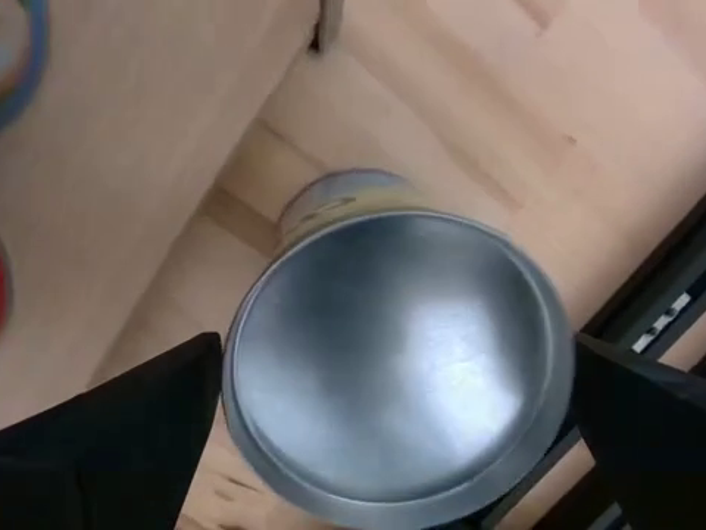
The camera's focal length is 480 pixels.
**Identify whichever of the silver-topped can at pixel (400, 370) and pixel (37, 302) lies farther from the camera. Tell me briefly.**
Pixel (37, 302), by depth.

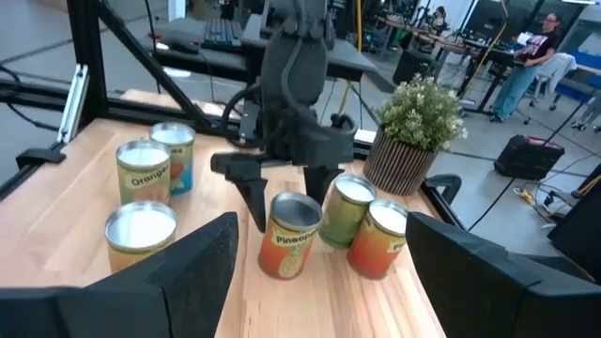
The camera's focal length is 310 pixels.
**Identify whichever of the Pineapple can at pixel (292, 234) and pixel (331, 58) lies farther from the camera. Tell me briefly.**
Pixel (331, 58), by depth.

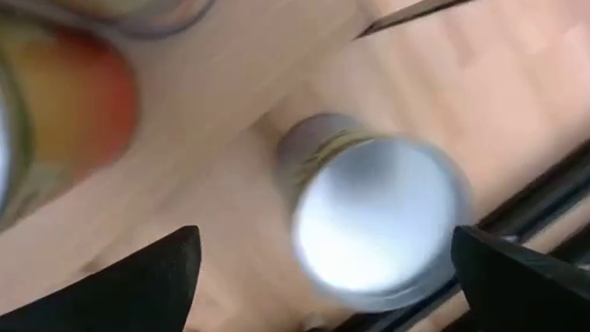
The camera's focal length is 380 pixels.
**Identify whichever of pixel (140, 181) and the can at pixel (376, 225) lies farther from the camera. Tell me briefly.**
Pixel (140, 181), by depth.

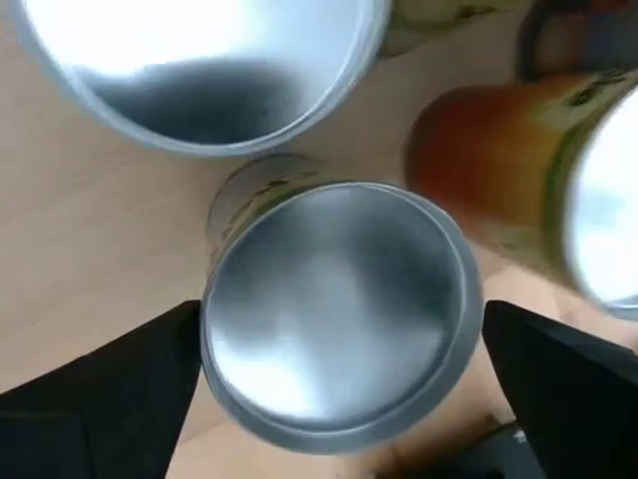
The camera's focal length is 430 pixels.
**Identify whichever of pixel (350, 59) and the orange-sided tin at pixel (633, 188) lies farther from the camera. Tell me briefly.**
The orange-sided tin at pixel (633, 188), by depth.

